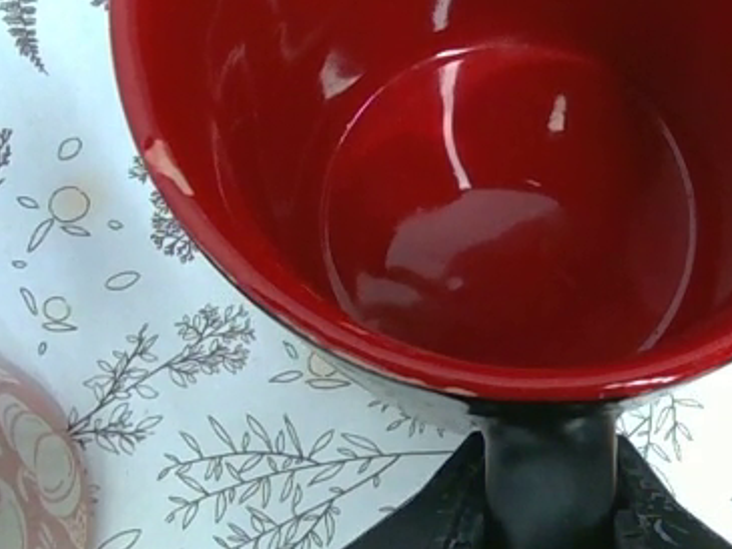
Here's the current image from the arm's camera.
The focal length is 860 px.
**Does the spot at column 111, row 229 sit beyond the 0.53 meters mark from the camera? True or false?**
false

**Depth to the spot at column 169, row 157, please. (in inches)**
About 4.2 inches.

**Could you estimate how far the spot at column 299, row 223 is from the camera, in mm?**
Its depth is about 153 millimeters.

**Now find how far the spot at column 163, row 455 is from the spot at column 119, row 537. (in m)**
Roughly 0.022 meters in a straight line.

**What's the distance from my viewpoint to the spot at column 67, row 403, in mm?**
225 millimeters, roughly.

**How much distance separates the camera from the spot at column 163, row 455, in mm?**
That's 221 millimeters.

